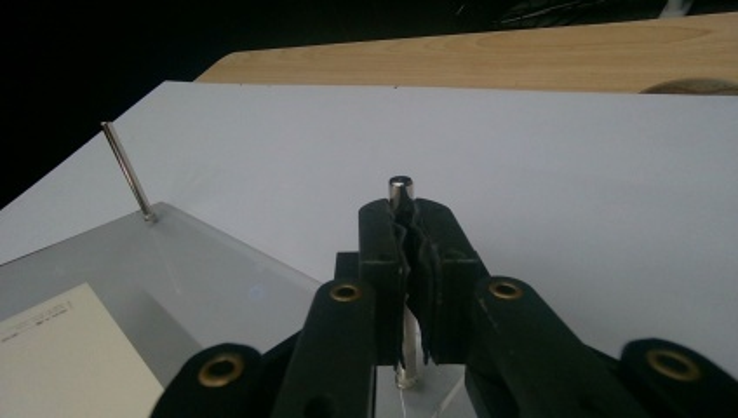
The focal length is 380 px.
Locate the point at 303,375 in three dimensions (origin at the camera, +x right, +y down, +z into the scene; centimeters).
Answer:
(-0.9, 2.3, 5.2)

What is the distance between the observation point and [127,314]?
20.5cm

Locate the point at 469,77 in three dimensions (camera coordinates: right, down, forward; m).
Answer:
(0.072, -0.093, 0.268)

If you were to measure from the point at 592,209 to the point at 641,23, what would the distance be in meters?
0.172

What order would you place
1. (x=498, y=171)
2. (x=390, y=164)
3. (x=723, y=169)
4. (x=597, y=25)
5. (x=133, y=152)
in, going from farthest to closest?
(x=133, y=152) > (x=597, y=25) > (x=390, y=164) > (x=498, y=171) > (x=723, y=169)

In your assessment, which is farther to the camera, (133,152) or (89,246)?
(133,152)

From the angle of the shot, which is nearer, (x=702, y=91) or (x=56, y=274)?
(x=702, y=91)

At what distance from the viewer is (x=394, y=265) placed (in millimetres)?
76

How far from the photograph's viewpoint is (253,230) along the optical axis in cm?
21.2

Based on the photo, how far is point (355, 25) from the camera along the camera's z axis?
1.264 meters

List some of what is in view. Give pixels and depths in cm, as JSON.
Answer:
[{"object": "upright metal pin", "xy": [401, 188], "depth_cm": 9.9}]

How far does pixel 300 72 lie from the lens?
393mm

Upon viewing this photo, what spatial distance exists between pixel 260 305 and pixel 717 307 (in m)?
0.163

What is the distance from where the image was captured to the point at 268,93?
0.337m

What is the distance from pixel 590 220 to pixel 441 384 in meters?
0.085

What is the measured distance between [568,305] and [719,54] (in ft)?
0.568

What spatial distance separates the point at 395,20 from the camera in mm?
1353

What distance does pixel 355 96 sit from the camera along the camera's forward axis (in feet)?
0.883
